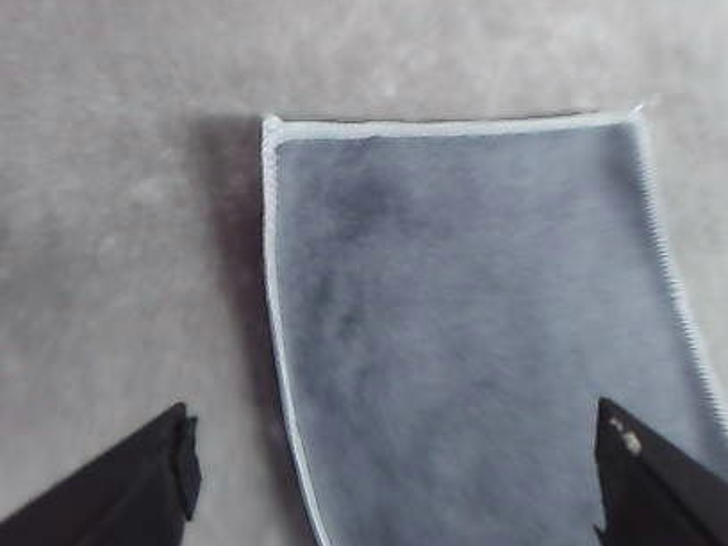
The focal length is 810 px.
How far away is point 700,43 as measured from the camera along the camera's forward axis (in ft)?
1.726

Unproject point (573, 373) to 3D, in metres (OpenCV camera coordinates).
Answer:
(0.091, 0.044, 0.352)

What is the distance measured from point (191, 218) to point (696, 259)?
0.299 meters

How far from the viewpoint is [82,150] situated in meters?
0.258

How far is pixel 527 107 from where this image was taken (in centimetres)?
39.6

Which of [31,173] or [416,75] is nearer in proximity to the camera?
[31,173]

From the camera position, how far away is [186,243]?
0.269 m

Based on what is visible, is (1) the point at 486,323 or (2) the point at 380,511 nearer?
(2) the point at 380,511

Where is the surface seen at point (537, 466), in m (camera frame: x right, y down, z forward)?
(0.067, 0.075, 0.316)

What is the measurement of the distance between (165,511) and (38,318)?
0.143m

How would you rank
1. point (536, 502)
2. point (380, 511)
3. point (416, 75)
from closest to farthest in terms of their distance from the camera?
point (380, 511) < point (536, 502) < point (416, 75)

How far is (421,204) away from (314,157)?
0.171 ft

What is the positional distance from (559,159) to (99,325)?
239mm

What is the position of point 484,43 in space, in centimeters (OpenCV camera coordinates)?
(5.9, -11.3, 39.2)

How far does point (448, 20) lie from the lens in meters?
0.381

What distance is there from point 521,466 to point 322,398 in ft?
0.286

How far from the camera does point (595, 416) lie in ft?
1.140

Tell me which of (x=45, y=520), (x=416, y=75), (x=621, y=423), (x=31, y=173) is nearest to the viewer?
(x=45, y=520)

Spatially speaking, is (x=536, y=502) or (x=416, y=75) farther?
(x=416, y=75)

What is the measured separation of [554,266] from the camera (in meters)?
0.369

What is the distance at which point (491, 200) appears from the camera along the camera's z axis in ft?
1.178

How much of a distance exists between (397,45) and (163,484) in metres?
0.281

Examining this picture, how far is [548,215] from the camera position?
379 millimetres
